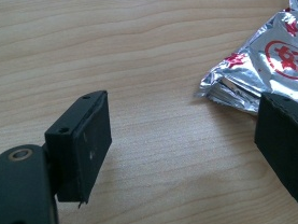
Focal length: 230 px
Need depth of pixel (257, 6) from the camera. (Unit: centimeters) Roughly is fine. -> 19 cm
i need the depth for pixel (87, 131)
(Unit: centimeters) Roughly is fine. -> 8 cm
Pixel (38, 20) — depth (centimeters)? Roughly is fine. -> 17 cm
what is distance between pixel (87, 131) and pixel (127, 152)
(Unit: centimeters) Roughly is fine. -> 5 cm
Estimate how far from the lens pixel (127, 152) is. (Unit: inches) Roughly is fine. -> 5 in
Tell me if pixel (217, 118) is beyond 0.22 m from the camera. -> No
